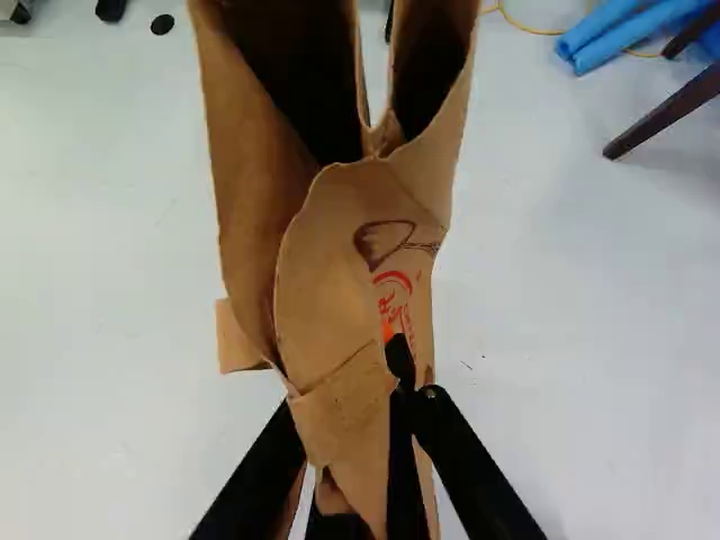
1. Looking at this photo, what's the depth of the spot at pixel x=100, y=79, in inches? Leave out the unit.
28.2
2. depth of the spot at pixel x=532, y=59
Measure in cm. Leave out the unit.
68.4
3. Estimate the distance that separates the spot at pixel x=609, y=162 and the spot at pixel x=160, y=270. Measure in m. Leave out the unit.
1.119
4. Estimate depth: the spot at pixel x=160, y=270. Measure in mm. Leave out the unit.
644
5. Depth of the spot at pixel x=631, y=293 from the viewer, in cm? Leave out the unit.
59.7
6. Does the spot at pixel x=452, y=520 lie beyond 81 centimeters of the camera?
No
